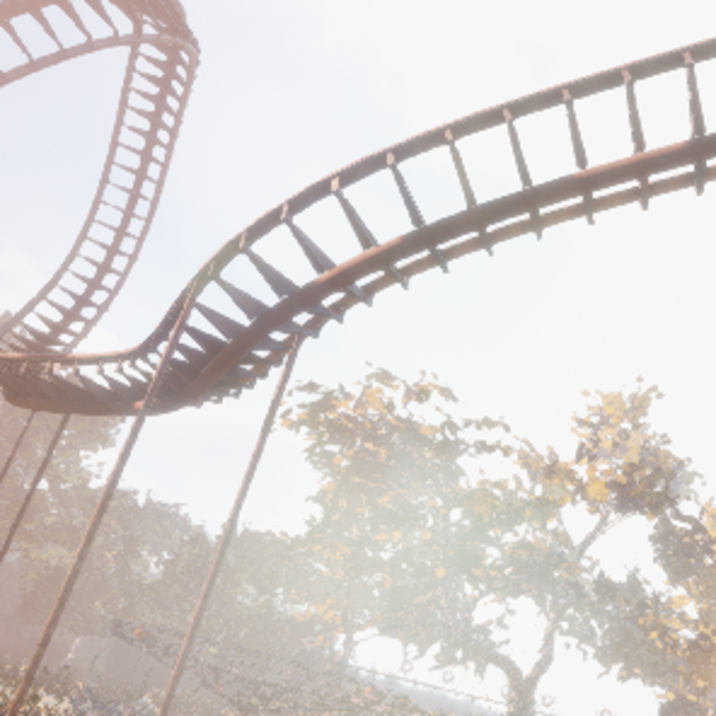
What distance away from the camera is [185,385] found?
59.1 ft

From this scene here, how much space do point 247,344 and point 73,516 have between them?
6980 centimetres

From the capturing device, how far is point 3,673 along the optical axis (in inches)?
1691

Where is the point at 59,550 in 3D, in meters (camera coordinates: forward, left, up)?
(81.46, 29.01, -19.77)

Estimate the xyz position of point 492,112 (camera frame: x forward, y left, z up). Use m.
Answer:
(12.14, -2.16, 3.69)

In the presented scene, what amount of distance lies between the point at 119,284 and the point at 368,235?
2348 centimetres

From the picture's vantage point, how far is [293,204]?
13.2 metres

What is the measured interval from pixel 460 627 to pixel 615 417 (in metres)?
24.4

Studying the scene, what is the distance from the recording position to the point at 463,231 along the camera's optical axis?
486 inches

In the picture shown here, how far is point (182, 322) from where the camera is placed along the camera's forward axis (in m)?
14.4

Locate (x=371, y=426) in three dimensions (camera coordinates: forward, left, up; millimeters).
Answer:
(54151, -1312, -5041)

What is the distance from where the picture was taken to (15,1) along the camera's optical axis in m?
23.5

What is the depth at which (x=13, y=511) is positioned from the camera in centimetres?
7174

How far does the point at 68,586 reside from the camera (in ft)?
40.8

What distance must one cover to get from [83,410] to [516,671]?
4628 cm

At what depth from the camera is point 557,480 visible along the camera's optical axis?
59.4 metres

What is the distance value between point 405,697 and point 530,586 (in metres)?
32.3

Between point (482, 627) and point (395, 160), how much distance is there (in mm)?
55685
